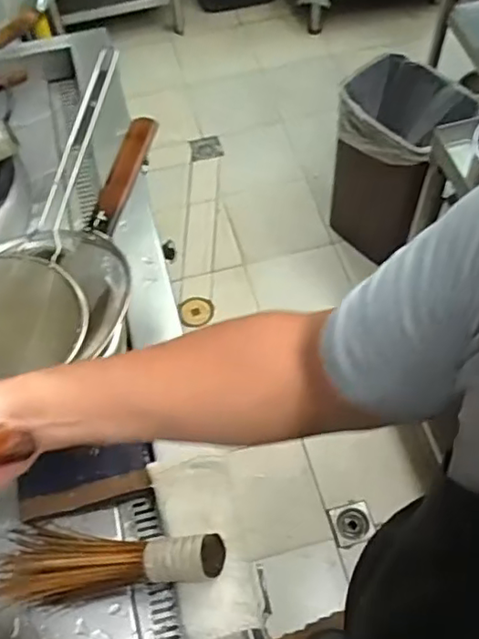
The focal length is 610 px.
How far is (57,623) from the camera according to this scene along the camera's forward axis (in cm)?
73.7

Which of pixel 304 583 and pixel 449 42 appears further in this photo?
pixel 449 42

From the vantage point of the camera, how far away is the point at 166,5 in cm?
243.9

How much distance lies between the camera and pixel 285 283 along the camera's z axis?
188.3 cm

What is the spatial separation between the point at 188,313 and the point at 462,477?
154.9 cm

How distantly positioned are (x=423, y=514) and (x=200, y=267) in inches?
70.47

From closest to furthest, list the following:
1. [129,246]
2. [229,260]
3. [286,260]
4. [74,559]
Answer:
[74,559] → [129,246] → [286,260] → [229,260]

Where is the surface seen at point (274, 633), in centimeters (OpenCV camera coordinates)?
(7.9, 71.5, 131.6)

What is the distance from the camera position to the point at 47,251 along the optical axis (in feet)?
2.541

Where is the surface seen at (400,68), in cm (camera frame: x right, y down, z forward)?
(41.3, -63.5, 162.4)

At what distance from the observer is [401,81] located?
64.27 inches

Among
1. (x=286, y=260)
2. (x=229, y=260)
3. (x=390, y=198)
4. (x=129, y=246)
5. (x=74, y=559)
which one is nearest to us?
(x=74, y=559)

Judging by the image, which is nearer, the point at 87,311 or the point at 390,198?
the point at 87,311

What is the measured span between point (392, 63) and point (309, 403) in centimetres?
139.3

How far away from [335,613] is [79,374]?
3.592ft

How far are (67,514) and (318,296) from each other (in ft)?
4.026

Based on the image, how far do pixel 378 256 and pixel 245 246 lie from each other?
1.599 feet

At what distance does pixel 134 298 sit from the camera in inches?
37.44

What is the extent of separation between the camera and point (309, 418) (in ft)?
1.599

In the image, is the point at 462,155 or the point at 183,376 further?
the point at 462,155

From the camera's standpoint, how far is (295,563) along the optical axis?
1356 millimetres

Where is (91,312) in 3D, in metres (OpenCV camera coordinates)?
(-0.178, -0.006, 0.736)

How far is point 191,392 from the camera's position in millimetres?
473
